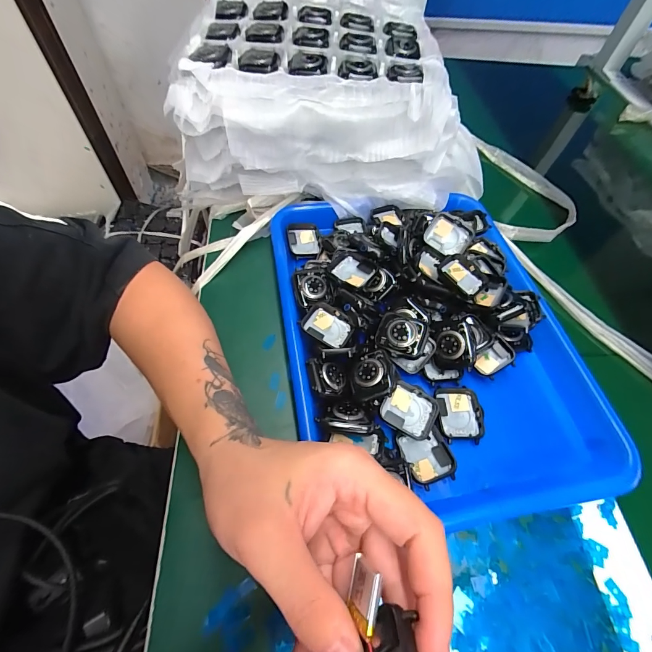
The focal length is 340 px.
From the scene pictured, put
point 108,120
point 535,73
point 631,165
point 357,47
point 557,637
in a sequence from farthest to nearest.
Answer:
point 108,120 → point 535,73 → point 631,165 → point 357,47 → point 557,637

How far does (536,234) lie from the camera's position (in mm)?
404

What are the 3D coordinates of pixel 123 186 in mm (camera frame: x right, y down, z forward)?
(-689, -474, 1168)

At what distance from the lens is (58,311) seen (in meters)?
0.263

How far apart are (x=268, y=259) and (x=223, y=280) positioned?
0.056 meters

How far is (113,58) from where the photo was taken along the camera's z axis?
1.246 m

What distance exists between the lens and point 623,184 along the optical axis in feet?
2.198

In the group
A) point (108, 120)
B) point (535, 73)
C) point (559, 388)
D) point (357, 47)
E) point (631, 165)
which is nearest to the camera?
point (559, 388)

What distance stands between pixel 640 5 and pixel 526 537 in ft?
2.915

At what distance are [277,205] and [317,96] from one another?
0.367 ft

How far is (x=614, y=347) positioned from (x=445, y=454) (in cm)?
22.2

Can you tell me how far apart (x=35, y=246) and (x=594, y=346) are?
0.502 m

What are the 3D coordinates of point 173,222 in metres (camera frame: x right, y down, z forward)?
(-0.495, -0.335, 1.110)

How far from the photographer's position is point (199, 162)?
36.0 centimetres

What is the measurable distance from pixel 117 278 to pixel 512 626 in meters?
0.379

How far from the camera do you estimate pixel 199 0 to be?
39.24 inches

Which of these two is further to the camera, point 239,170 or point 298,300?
point 239,170

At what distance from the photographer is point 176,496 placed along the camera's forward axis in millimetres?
258

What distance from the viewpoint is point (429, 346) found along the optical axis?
302mm

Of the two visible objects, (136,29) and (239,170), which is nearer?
(239,170)

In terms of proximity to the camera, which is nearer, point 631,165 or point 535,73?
point 631,165

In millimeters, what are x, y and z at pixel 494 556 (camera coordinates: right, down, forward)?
(120, 164, 244)

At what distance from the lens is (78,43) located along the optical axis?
3.538ft
